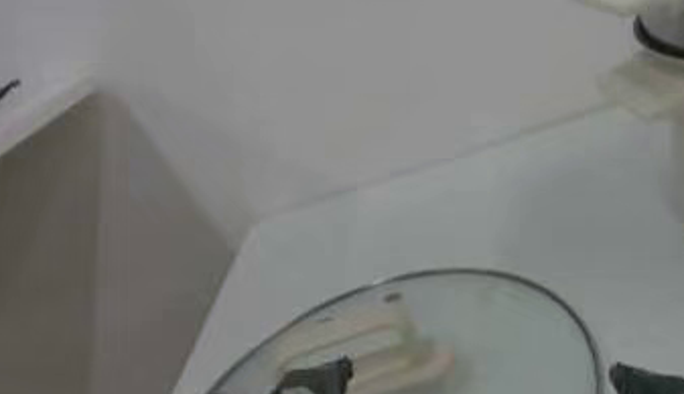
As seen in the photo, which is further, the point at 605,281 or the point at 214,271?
the point at 214,271

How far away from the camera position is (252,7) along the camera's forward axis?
0.69m

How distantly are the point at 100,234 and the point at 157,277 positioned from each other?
0.08 meters

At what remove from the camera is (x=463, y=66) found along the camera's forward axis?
0.68 metres

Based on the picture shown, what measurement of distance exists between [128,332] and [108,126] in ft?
0.89

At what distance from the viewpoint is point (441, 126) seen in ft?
2.34

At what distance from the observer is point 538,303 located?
17.52 inches

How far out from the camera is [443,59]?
68.1cm

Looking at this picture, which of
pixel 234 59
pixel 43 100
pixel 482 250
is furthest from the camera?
pixel 234 59

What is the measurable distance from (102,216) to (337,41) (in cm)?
34.4

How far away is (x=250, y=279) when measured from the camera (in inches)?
25.75

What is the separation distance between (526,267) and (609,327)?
3.97 inches

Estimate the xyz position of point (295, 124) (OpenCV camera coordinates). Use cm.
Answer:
(-4.7, -7.7, 73.5)

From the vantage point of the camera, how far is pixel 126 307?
86.8cm

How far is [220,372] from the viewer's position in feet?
1.76

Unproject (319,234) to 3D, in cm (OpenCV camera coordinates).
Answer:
(-1.9, 3.8, 67.9)

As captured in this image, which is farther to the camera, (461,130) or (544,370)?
(461,130)

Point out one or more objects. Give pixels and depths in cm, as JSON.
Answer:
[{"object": "lid", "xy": [496, 366], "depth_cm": 41.1}]
